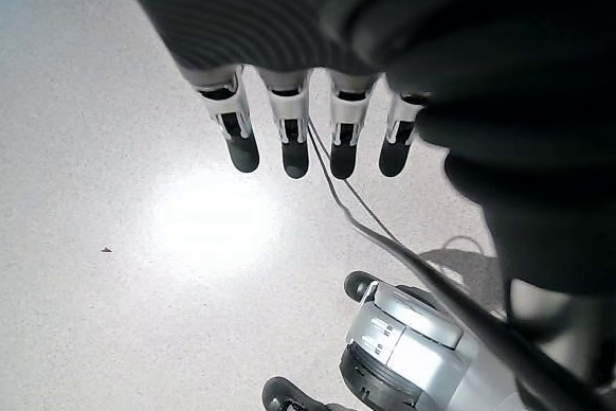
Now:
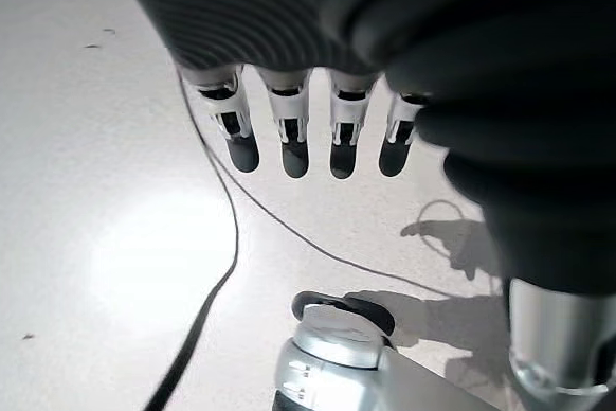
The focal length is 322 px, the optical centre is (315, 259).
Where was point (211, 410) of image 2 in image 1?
[248, 359]
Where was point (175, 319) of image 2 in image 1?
[235, 267]
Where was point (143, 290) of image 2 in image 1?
[213, 234]
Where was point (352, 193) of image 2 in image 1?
[432, 187]
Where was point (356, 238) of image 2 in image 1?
[424, 233]
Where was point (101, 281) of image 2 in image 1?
[179, 216]
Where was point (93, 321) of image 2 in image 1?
[164, 251]
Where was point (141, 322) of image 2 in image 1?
[205, 263]
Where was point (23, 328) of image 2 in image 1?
[104, 243]
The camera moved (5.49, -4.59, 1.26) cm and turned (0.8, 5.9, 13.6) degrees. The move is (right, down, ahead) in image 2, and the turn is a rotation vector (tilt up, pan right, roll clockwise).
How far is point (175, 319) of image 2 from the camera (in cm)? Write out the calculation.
Same point in image 1: (235, 267)
Lens distortion: small
With the camera's turn undone = (235, 267) rotated by (-0.8, -5.9, -13.6) degrees = (204, 295)
Shift in x = 204 - 175 = 29 px
Pixels from centre = 204 - 315 = -111 px
Depth = (focal length * move right - pixels from centre * move ahead) / shift = (322 * 5.49 - (-111) * 1.26) / 29 = (1767.78 - (-139.86)) / 29 = 1907.64 / 29 = 65.8 cm
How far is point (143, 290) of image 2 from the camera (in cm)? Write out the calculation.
Same point in image 1: (213, 234)
Lens distortion: small
With the camera's turn undone = (213, 234) rotated by (-0.8, -5.9, -13.6) degrees = (173, 267)
Shift in x = 173 - 143 = 30 px
Pixels from centre = 173 - 315 = -142 px
Depth = (focal length * move right - pixels from centre * move ahead) / shift = (322 * 5.49 - (-142) * 1.26) / 30 = (1767.78 - (-178.92)) / 30 = 1946.7 / 30 = 64.9 cm
